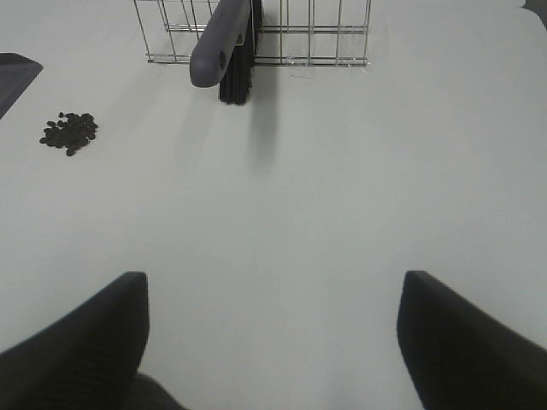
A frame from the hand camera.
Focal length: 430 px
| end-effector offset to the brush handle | 1 inch left / 3 inches up / 11 inches forward |
